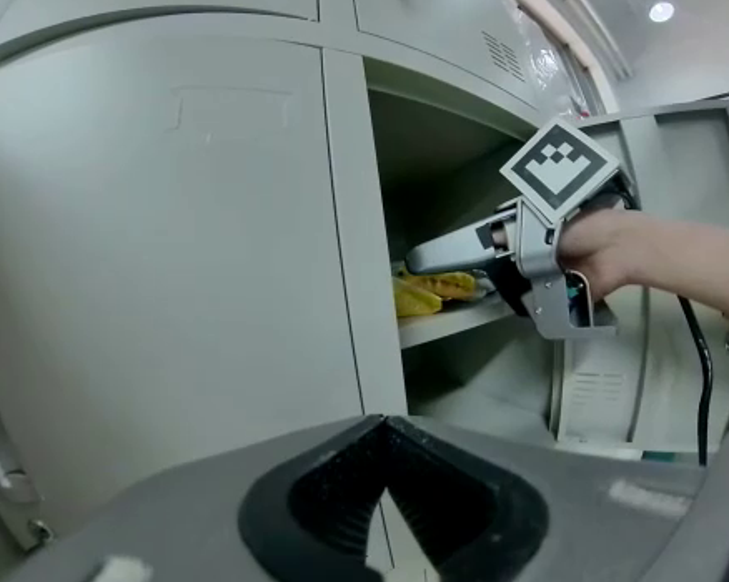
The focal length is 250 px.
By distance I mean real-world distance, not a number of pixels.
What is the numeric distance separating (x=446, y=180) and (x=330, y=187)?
1.349ft

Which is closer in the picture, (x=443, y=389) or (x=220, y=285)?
(x=220, y=285)

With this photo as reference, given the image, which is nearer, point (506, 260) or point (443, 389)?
point (506, 260)

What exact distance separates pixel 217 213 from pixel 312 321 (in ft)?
0.236

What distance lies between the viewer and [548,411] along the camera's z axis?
12.24 inches

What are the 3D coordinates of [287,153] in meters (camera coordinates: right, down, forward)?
(-0.043, -0.074, 0.125)

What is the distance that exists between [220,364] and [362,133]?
15.4cm

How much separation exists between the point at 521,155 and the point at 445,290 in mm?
151

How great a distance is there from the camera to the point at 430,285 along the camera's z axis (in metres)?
0.262

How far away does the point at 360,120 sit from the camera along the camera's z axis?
0.142 meters

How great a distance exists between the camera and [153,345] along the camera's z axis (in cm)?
9.7

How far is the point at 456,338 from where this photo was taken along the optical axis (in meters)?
0.506

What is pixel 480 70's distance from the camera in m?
0.197

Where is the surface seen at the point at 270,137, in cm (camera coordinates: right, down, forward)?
(-5.2, -8.3, 12.0)

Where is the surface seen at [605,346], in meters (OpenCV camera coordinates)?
(0.292, 0.069, 0.227)

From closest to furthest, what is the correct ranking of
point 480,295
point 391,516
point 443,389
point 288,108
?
point 288,108, point 391,516, point 480,295, point 443,389

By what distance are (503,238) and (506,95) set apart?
0.599 feet

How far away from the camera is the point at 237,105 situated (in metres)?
0.112

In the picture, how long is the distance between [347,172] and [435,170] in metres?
0.350

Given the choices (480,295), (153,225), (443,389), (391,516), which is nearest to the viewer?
(153,225)

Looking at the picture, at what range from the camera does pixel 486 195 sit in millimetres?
383

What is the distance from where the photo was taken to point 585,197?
0.410 feet

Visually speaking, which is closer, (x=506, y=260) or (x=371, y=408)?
(x=371, y=408)
